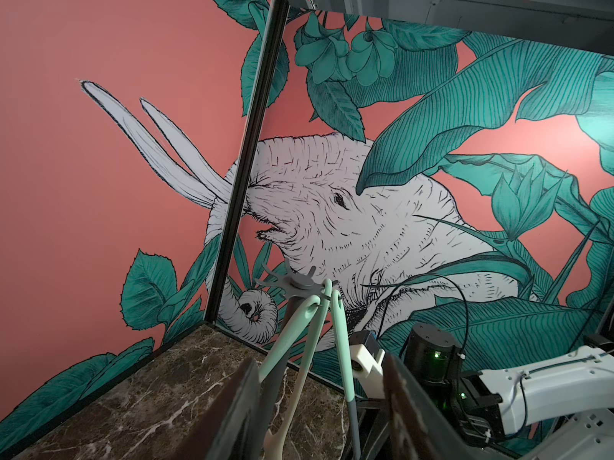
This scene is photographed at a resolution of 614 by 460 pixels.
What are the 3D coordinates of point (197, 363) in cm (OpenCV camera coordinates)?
(-28.1, 32.1, 69.0)

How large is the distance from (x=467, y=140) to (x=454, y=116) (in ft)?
0.214

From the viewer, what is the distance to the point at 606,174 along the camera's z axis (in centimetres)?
56.4

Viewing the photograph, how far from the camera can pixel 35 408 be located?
47.8cm

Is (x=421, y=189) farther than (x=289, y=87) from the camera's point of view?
No

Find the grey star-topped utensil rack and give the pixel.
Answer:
(302, 283)

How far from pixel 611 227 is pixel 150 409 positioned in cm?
109.0

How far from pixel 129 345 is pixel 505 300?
3.095ft

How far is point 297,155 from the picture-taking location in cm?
78.0

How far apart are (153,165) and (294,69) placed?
47.2 centimetres

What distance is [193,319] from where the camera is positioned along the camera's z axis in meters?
0.852

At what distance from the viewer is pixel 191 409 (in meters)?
0.570

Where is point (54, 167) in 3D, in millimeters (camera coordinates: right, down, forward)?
(-377, -89, 401)

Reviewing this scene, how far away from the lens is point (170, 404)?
57.0 centimetres

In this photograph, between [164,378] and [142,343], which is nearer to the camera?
[164,378]

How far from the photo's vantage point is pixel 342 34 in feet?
2.307

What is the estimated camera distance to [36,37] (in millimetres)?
341

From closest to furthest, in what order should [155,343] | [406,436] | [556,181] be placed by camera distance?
[406,436]
[556,181]
[155,343]
